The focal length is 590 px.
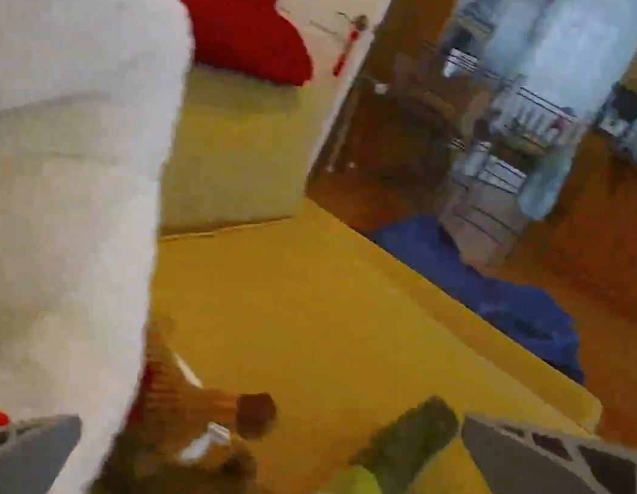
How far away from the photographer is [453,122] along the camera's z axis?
3353 mm

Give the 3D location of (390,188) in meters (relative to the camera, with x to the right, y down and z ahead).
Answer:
(0.495, -0.390, 3.936)

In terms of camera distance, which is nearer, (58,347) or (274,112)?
(58,347)

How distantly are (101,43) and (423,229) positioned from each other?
3.096m

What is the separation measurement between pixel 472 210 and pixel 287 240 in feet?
11.016

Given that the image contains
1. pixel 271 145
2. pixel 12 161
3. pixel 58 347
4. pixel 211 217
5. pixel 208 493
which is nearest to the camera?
pixel 58 347

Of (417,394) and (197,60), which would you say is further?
(197,60)

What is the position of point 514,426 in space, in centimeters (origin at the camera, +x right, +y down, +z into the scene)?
(3.5, 3.2, 10.4)

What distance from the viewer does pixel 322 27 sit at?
8.750 feet

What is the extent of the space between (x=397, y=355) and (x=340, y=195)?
2756mm

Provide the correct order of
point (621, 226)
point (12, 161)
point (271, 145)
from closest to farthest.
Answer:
point (12, 161) < point (271, 145) < point (621, 226)

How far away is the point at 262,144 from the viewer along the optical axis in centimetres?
82.8

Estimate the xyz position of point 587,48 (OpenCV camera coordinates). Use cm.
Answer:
(224.9, -164.9, 484.1)

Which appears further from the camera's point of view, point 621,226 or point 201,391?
point 621,226

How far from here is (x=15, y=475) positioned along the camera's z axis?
86mm

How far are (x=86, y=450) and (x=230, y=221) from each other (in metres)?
0.572

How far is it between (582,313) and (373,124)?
1751 mm

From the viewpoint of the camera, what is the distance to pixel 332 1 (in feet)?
8.625

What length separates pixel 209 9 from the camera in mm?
715

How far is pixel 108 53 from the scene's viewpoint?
0.866 ft

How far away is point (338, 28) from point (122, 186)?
2.522m

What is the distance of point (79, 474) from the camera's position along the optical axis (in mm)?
234

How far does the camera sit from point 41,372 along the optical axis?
235 mm
